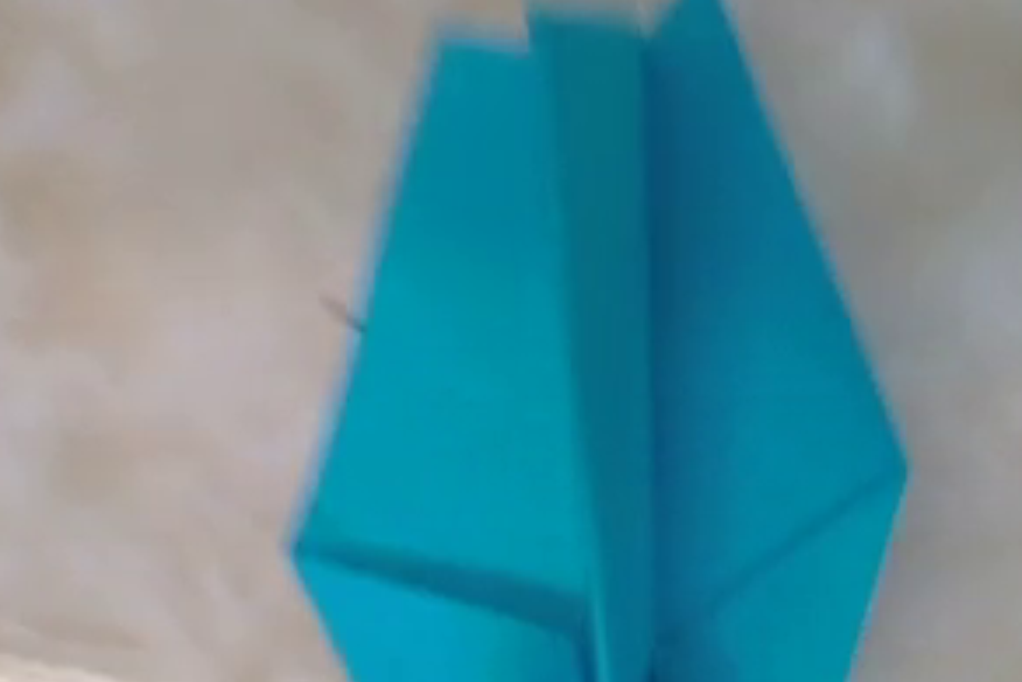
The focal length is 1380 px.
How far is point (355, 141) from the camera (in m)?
0.248
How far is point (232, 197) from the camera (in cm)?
25.3
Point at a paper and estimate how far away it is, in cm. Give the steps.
Position in the image: (593, 540)
Edges: (307, 515), (850, 666)
Apparent size = √((850 − 307)² + (666 − 515)²) = 564 px
Real size ≈ 9.3 cm
Distance = focal length × real size / apparent size = 1380 × 9.3 / 564 = 22.8 cm
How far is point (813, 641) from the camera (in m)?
0.217
